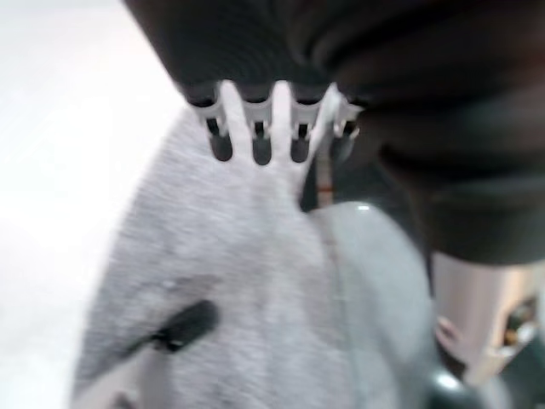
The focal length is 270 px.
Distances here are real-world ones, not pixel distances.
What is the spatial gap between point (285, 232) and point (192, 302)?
276 millimetres

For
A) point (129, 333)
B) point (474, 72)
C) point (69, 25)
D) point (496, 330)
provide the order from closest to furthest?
point (474, 72)
point (496, 330)
point (129, 333)
point (69, 25)

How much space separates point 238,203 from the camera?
68.3 centimetres

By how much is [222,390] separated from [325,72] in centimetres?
62.7

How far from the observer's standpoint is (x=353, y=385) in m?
0.578

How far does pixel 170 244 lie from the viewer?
612mm

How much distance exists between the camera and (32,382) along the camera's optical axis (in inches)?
18.95

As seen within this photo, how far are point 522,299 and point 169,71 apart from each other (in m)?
0.118

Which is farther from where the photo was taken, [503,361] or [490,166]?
[503,361]

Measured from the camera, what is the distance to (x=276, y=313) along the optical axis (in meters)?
0.618

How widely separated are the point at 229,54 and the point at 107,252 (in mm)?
623

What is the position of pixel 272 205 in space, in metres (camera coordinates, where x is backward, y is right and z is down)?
(-0.704, -0.016, -0.038)

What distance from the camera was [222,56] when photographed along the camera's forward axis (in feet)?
0.258

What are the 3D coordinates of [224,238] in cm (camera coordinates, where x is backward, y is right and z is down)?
(-64.6, -13.0, 4.4)

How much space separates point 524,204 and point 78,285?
0.687 metres

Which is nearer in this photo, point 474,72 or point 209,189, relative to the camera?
point 474,72

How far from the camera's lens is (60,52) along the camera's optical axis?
69.3cm

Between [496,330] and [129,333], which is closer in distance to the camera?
[496,330]

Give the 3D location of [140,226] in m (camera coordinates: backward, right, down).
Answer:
(-0.609, -0.314, 0.014)

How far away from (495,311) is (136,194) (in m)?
0.689

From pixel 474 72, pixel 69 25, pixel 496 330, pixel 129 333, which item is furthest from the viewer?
pixel 69 25

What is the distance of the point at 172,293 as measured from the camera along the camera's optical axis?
0.581 metres

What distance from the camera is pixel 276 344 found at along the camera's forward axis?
0.598 metres
